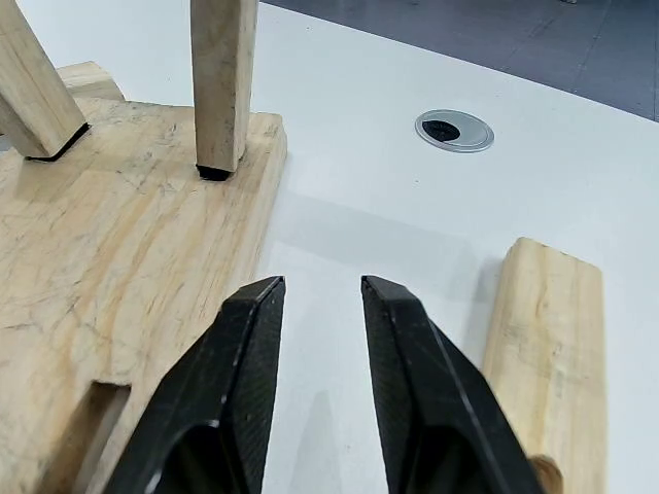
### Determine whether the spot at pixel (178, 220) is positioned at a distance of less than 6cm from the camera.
No

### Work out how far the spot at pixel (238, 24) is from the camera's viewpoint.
Roughly 11.8cm

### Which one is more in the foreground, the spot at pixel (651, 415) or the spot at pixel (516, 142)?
The spot at pixel (651, 415)

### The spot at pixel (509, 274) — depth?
Roughly 14.3cm

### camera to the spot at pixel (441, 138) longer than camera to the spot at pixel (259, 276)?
Yes

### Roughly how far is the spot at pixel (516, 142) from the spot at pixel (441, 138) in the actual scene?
Roughly 5.6cm

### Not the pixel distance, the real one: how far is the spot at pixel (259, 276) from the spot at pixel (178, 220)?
Roughly 4.4cm

